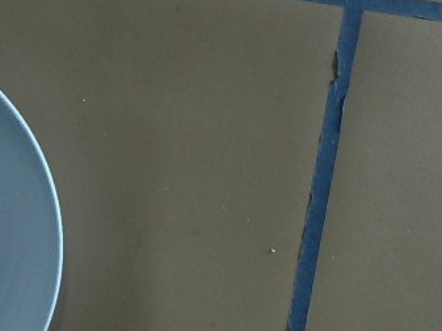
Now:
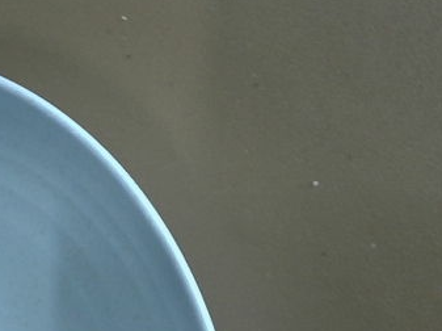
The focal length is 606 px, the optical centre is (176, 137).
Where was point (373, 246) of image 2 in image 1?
[107, 136]
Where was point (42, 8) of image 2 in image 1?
out of view
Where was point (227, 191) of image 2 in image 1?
[38, 98]
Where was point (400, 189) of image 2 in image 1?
[124, 110]
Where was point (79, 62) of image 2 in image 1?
out of view
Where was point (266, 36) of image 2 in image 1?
[72, 18]
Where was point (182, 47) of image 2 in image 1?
[25, 16]
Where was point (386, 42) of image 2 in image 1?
[130, 34]
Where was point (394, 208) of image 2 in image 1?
[120, 118]
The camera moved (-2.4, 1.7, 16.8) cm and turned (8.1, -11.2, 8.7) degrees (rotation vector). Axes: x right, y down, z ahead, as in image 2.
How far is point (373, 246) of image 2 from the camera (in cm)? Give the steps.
In image 1: (107, 136)
Lens distortion: small
Without the rotation = (107, 136) rotated by (-8.1, 11.2, -8.7) degrees = (233, 224)
Parallax in x = 233 − 373 = -140 px
Pixels from centre = 233 − 176 = 57 px
Depth = (focal length × move right − pixels from centre × move ahead) / parallax = (606 × (-2.4) − 57 × 16.8) / (-140) = (-1454.4 − 957.6) / (-140) = -2412 / (-140) = 17.2 cm
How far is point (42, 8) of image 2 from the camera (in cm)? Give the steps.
In image 1: out of view, so can't triangulate
Depth ≈ 20.3 cm
